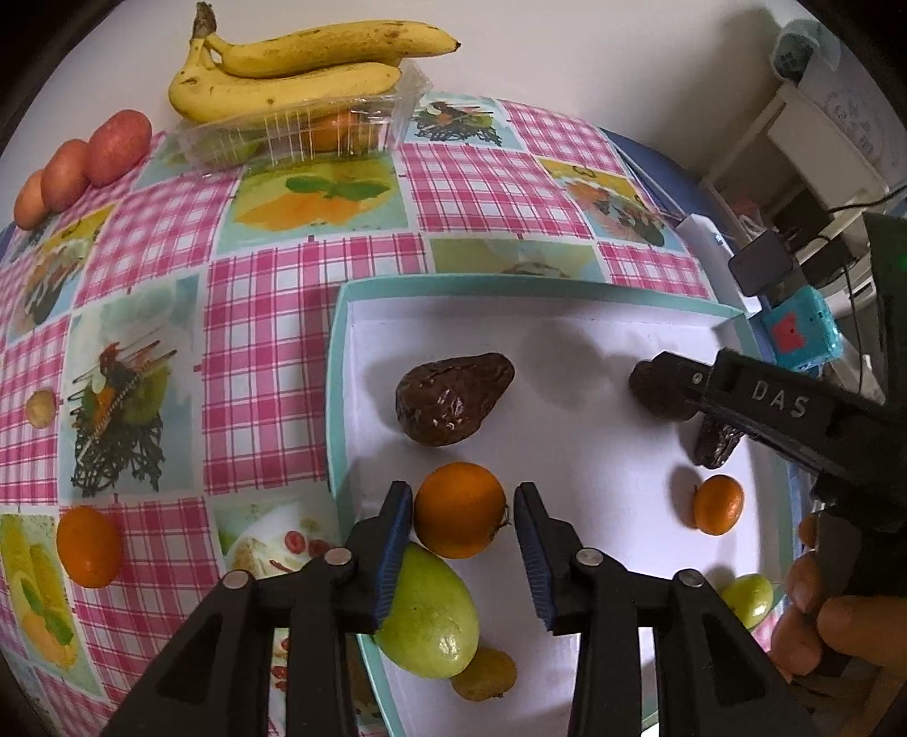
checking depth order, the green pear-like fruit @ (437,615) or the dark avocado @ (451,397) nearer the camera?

the green pear-like fruit

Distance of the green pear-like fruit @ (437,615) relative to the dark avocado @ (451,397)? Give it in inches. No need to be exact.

about 3 in

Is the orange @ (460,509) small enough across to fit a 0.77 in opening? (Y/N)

N

